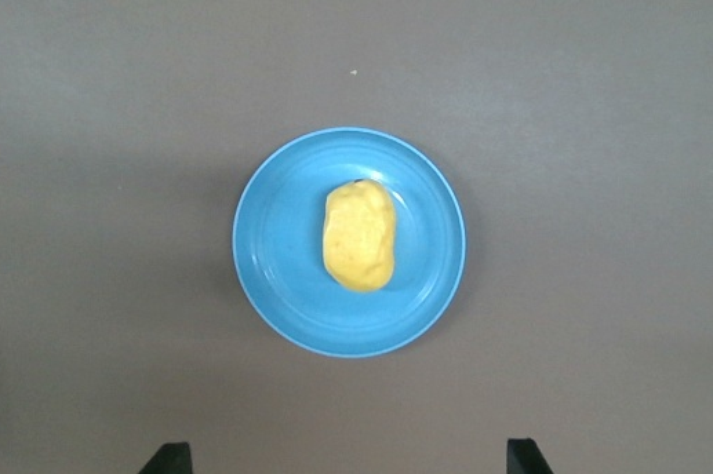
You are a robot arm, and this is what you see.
(1) The yellow potato is the goal: which vertical direction on screen gets the light-blue plate at (334, 321) there?
A. down
B. up
Solution: B. up
(2) Toward which side edge of the image should the light-blue plate at (334, 321) be moved to line up with the gripper?
A. right
B. left
Solution: A. right
(3) Does moving the gripper forward 20 cm result in the fingertips stopping short of the light-blue plate at (334, 321)?
A. Yes
B. No
Solution: A. Yes
